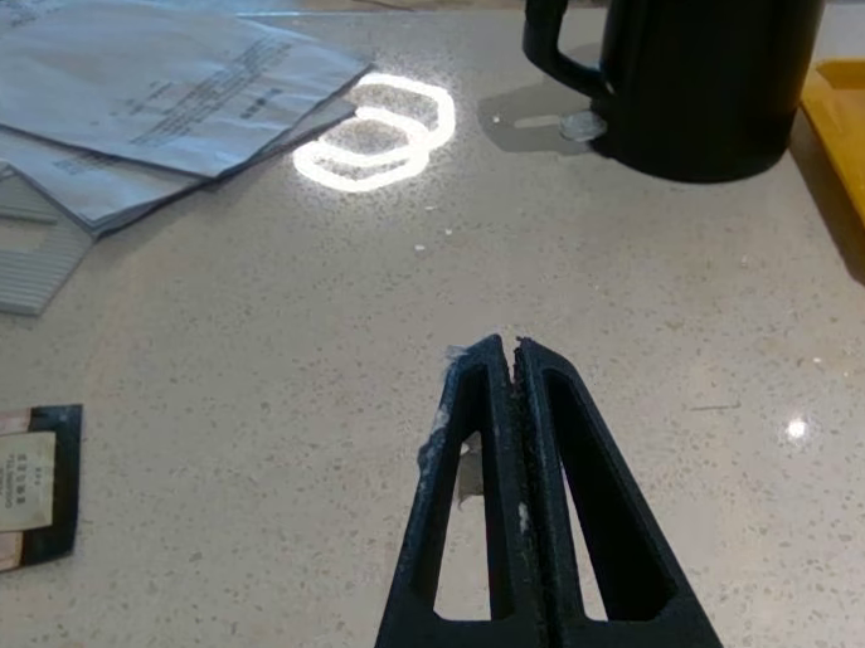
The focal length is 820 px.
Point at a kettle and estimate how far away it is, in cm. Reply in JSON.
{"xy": [693, 84], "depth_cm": 47.9}
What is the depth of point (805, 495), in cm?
36.7
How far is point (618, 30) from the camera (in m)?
0.49
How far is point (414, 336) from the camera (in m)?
0.43
